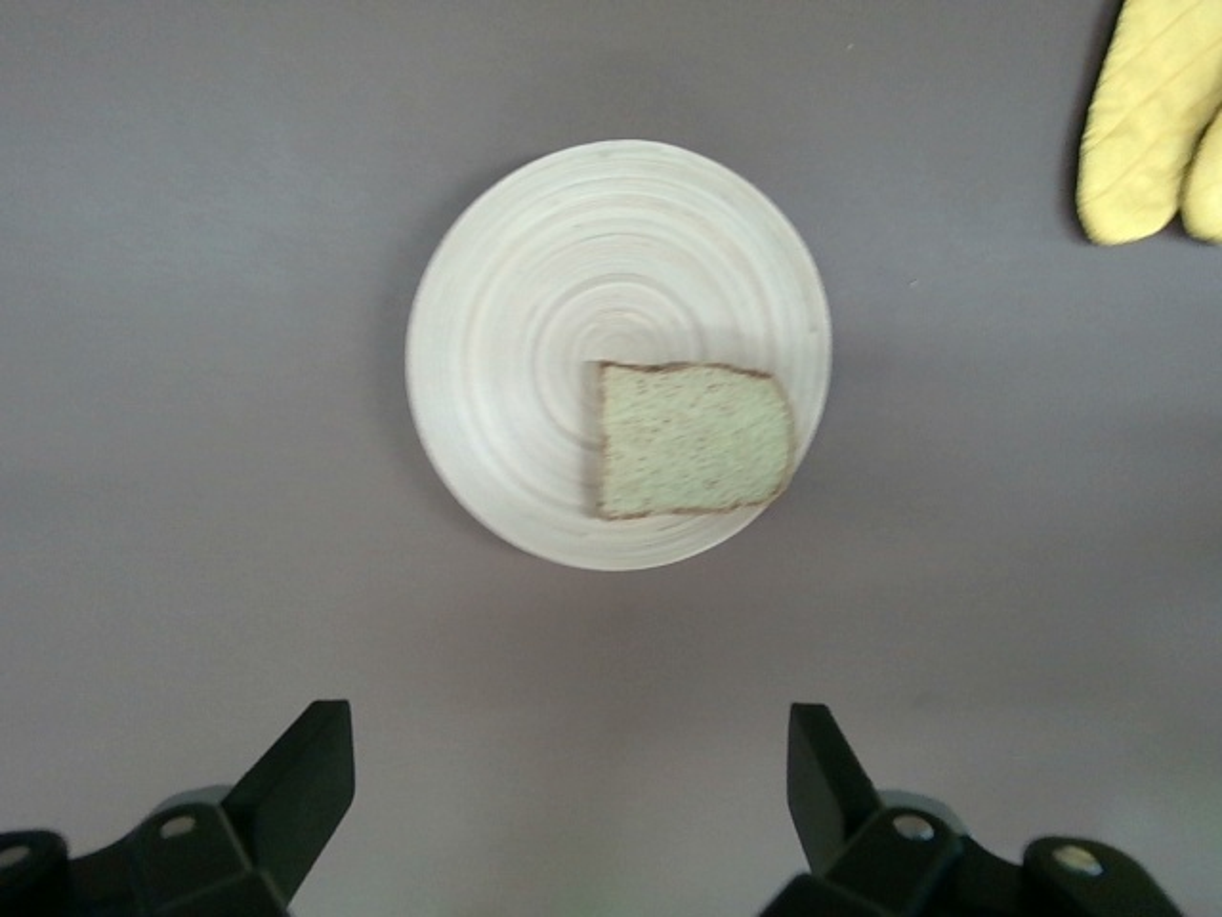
In camera terms, the target is the plate at pixel (617, 249): what left/right, up/down and forward/back move should the bread at pixel (697, 434) make to get there?
(a) right by 5.9 centimeters, down by 13.1 centimeters and back by 1.7 centimeters
(b) left by 5.9 centimeters, up by 13.1 centimeters and back by 1.7 centimeters
(c) left by 5.9 centimeters, down by 13.1 centimeters and back by 1.7 centimeters
(d) right by 5.9 centimeters, up by 13.1 centimeters and back by 1.7 centimeters
Answer:
b
From this view, does the bread appear narrower than 30 centimeters?
(a) No
(b) Yes
Answer:
b
